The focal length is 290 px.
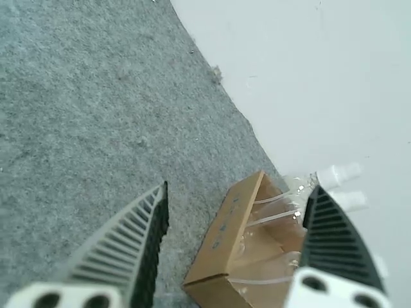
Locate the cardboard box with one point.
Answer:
(222, 247)

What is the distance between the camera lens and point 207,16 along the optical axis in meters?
0.504

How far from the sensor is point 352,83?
0.412 metres

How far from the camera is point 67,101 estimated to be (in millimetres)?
230

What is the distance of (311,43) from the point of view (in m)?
0.427

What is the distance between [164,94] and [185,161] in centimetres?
8.0

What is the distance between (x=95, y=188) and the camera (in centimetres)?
21.4

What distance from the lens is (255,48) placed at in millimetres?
477

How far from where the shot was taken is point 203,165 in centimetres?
31.0

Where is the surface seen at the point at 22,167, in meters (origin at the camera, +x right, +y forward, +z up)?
(-0.121, 0.191, -0.008)

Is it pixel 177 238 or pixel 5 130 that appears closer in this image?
pixel 5 130

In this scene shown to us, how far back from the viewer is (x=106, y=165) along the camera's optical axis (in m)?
0.228

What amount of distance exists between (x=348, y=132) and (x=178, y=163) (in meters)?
0.286

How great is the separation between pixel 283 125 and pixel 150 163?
11.61 inches

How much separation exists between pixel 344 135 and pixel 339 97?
5.8 centimetres

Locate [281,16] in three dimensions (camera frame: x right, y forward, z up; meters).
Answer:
(0.114, 0.440, 0.211)

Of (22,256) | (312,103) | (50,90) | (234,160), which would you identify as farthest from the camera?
(312,103)

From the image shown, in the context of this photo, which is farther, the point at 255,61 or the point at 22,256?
the point at 255,61
